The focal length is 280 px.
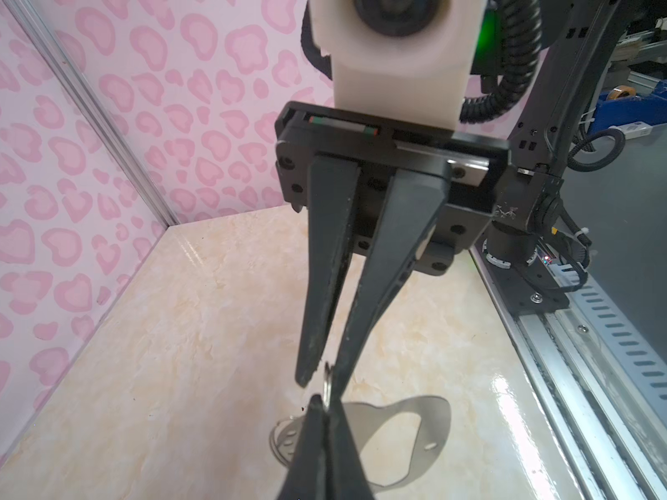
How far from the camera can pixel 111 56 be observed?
0.559 meters

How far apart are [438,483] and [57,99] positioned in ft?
2.871

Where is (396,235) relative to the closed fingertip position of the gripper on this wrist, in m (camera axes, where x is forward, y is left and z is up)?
(0.007, -0.027, 0.056)

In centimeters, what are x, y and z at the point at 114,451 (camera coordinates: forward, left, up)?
(36.0, 29.2, -25.0)

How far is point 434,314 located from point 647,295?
25.2 cm

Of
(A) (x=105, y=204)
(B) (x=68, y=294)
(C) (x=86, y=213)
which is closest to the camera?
(B) (x=68, y=294)

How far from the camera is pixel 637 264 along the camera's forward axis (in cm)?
39.6

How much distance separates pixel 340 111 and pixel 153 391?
1.550ft

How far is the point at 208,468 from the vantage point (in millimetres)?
325

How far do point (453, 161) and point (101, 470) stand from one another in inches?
20.14

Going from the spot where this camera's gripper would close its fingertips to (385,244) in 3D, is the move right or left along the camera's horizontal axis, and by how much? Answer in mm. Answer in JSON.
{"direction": "right", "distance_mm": 23}

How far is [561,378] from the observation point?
321 millimetres

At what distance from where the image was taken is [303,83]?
60.0 cm

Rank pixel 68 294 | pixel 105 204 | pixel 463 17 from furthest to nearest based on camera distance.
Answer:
pixel 105 204 → pixel 68 294 → pixel 463 17

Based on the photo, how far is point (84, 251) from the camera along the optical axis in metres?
0.559

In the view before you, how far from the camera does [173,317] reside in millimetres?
509

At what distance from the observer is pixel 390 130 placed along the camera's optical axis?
4.58 inches

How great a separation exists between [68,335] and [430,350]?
645mm

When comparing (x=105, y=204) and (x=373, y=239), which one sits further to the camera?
(x=105, y=204)

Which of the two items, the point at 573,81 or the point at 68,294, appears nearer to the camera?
the point at 573,81

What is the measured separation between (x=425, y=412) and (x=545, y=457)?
11.1cm

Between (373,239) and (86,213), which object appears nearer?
(373,239)

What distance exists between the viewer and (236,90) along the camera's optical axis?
1.984ft

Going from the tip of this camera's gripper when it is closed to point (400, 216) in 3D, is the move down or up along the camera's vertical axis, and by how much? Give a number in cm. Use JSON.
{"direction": "up", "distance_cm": 6.2}

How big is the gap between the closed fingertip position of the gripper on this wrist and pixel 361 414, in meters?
0.276

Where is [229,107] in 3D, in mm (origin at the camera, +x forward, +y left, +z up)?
(626, 236, 302)

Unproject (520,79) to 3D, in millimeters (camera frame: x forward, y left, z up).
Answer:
(102, -66, 57)
